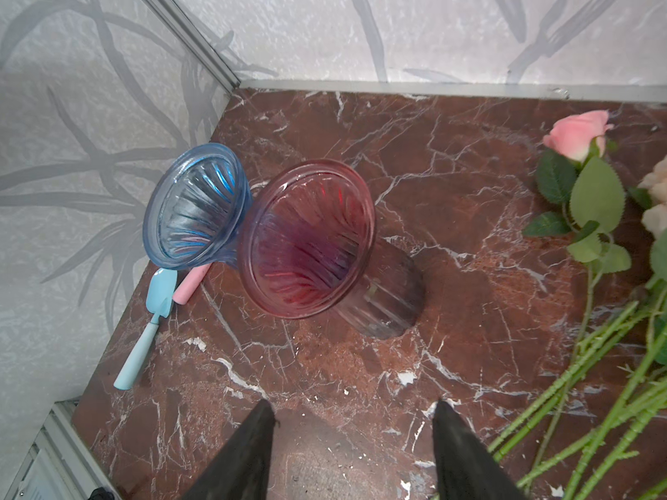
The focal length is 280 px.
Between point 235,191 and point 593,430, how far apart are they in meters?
0.343

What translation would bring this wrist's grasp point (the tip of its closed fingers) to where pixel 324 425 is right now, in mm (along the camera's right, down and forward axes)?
(-17, 152, 254)

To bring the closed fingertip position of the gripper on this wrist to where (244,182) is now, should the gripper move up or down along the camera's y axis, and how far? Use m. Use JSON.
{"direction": "up", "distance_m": 0.097}

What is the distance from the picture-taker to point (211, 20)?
1.791 feet

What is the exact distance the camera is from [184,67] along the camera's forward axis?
24.16 inches

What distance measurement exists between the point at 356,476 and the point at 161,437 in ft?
1.063

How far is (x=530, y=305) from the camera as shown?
292 mm

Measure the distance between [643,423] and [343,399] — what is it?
0.923ft

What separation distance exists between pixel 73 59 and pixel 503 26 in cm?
65.0

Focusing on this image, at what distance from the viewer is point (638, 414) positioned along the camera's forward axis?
0.738 ft

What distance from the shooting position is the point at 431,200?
37.4 cm

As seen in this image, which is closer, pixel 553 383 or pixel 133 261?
pixel 553 383

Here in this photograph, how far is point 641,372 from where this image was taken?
0.208 metres

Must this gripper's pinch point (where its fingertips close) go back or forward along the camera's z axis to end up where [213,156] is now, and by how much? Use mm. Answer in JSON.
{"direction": "forward", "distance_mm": 147}

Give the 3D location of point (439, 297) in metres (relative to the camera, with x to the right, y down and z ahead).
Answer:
(0.129, 0.054, 0.334)

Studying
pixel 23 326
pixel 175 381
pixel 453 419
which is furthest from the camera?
pixel 23 326

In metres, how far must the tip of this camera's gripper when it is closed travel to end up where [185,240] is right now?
0.209

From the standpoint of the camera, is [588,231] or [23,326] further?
[23,326]

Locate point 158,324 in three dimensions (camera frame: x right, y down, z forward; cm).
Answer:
(-31.3, 12.6, 52.6)

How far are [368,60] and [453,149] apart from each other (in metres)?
0.218

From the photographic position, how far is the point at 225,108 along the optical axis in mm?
709

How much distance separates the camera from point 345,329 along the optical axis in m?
0.373

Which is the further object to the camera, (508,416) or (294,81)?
(294,81)

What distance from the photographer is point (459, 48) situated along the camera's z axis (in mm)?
386

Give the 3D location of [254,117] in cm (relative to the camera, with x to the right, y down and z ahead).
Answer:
(-16.2, -25.5, 59.1)

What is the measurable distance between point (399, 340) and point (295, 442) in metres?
0.180

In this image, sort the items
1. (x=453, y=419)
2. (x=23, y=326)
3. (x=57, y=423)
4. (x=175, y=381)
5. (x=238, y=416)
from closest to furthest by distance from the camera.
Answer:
(x=453, y=419)
(x=238, y=416)
(x=175, y=381)
(x=23, y=326)
(x=57, y=423)
